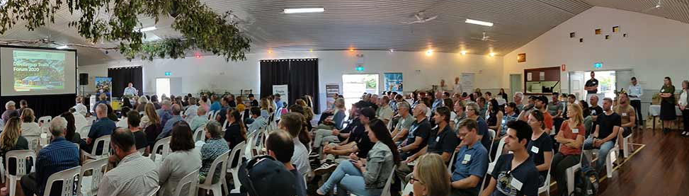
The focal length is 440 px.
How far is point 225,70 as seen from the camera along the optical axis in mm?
17089

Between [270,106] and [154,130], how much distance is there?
4756mm

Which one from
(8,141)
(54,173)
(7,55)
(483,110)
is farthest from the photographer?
(7,55)

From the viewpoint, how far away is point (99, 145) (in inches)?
223

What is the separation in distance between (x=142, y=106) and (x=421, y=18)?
710 centimetres

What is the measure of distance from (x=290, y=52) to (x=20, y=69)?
808 cm

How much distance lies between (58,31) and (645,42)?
17.7 metres

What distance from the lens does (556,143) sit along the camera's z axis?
20.2ft

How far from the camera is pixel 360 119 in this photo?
219 inches

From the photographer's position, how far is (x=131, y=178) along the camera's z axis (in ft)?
9.27

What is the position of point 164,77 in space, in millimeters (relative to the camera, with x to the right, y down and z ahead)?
(-7528, -860, 18283)

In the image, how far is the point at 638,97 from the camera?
11943mm

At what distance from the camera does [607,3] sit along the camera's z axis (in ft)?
38.3

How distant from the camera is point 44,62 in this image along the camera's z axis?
11.9 meters

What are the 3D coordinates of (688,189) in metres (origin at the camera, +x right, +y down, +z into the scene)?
(4.12, 1.10, 5.22)

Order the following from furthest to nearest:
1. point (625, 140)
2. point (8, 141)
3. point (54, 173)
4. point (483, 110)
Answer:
point (483, 110)
point (625, 140)
point (8, 141)
point (54, 173)

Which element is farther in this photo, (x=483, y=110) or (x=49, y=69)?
(x=49, y=69)

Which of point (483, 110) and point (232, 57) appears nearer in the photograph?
point (483, 110)

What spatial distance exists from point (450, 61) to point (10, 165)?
14.7 meters

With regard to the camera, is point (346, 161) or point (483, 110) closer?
point (346, 161)

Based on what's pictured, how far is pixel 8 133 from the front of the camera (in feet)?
15.9

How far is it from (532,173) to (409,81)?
13.8 m

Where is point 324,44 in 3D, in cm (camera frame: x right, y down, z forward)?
(-70, -185, 1524)
